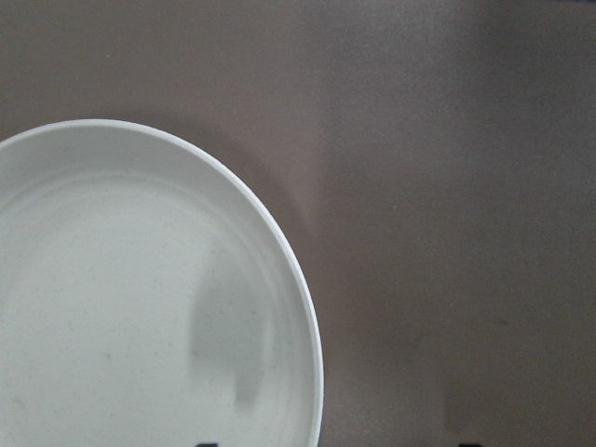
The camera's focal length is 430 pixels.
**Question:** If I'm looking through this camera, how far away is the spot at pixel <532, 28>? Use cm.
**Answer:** I'd say 17.7 cm.

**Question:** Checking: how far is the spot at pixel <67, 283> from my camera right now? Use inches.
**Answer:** Its depth is about 7.8 in.

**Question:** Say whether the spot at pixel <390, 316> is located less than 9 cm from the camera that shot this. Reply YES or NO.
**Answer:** NO

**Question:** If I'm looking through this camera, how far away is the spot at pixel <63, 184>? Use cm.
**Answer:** 19.3 cm from the camera.

